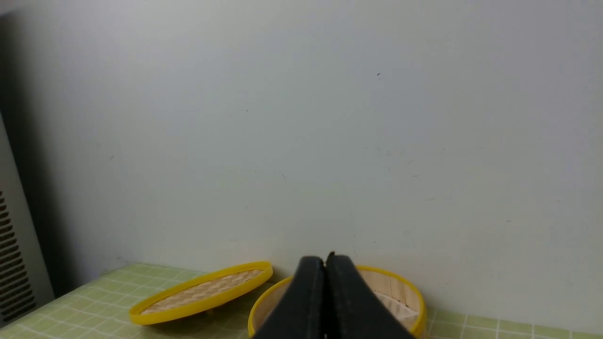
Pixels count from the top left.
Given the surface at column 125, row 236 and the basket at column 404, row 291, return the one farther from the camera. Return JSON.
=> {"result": "surface at column 125, row 236"}
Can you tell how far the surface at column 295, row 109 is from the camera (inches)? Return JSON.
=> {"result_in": 28.5}
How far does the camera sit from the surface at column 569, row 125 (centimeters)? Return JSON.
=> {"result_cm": 54.7}
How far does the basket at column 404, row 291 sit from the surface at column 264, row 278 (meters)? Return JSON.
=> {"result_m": 0.241}
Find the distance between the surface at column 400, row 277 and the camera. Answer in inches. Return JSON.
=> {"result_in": 27.3}
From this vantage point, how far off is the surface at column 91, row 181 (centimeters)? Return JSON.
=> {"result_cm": 104.6}
